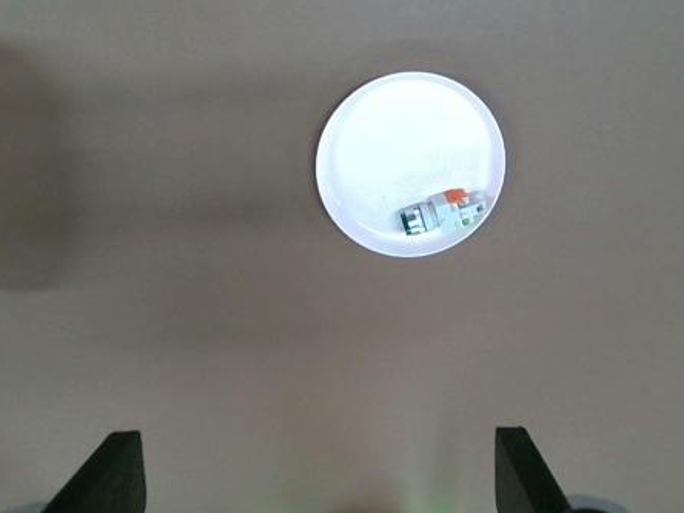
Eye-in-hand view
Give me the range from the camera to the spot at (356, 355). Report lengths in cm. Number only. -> 67.4
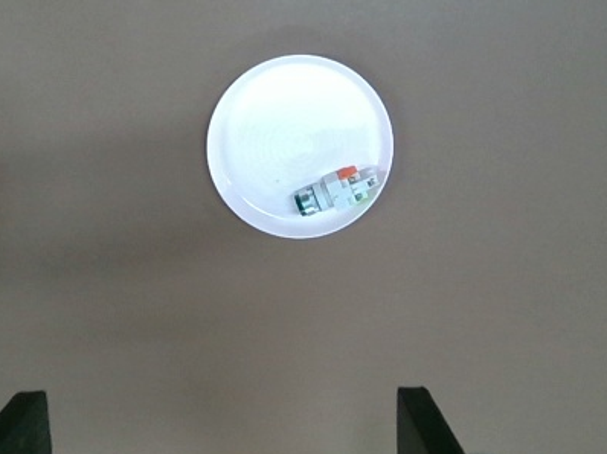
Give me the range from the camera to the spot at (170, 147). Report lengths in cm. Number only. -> 59.5
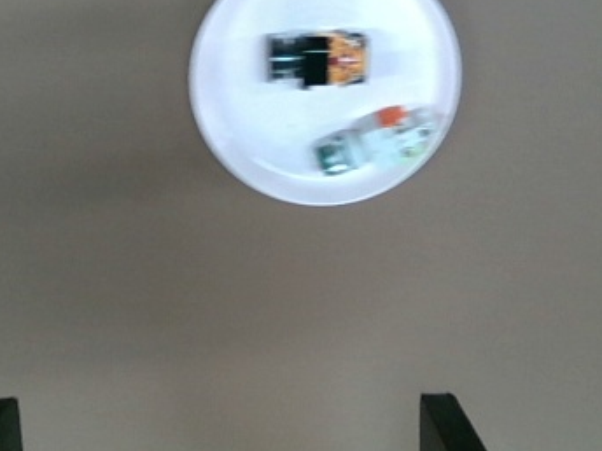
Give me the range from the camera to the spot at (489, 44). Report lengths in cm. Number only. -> 47.6
